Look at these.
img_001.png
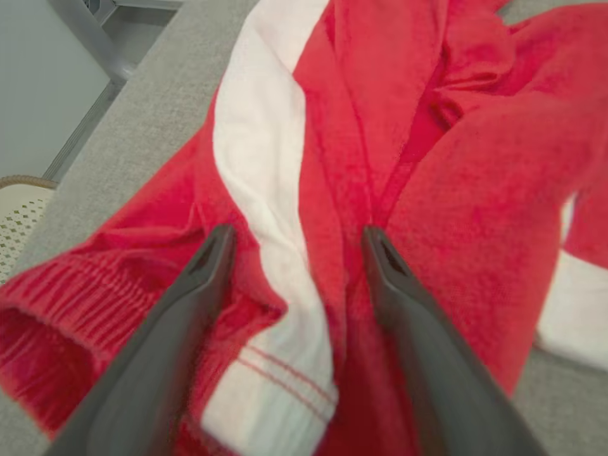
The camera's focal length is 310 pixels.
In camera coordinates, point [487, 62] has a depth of 0.140 m.
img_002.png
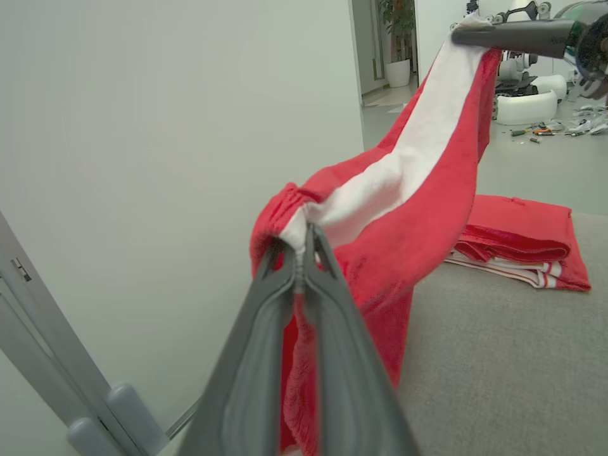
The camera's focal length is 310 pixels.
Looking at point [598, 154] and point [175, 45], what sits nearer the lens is point [175, 45].
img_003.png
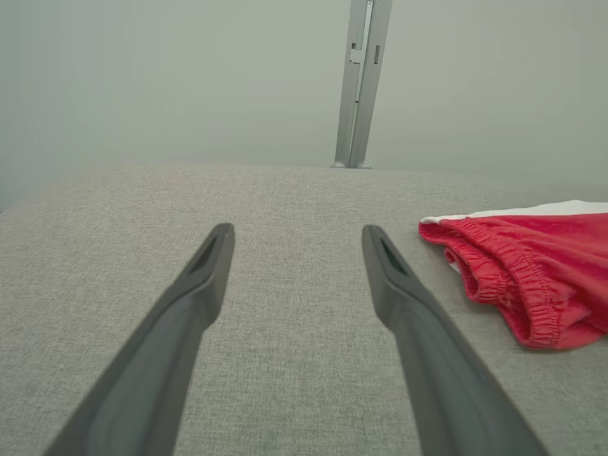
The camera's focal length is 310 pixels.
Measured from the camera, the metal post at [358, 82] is 0.666 m away.
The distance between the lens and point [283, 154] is 0.761 m.
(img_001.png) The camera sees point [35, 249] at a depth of 0.144 m.
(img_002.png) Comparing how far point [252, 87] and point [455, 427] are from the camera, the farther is point [252, 87].
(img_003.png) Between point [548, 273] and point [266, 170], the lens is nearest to point [548, 273].
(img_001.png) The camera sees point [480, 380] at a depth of 0.064 m.
